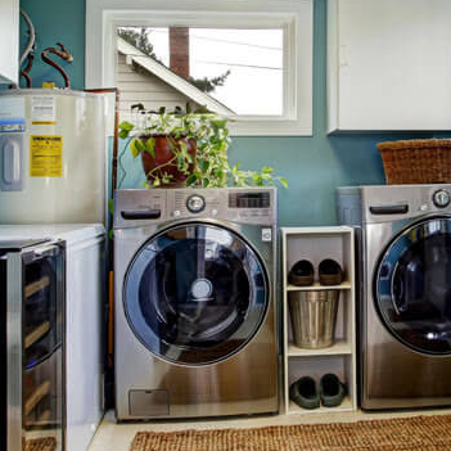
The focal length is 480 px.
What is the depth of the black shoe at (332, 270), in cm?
217.0
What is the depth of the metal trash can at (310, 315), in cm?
216.8
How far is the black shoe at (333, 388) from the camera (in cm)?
218.8
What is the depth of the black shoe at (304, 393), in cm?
218.0
